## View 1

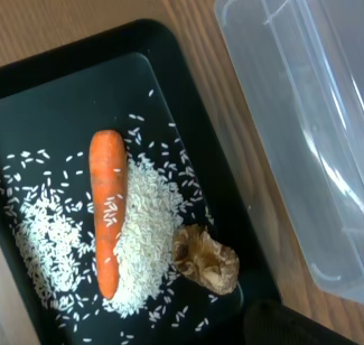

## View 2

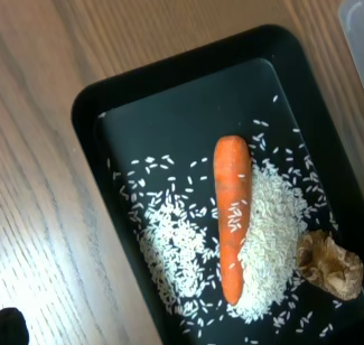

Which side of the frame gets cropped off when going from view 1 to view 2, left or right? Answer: right
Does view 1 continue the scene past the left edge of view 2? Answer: no
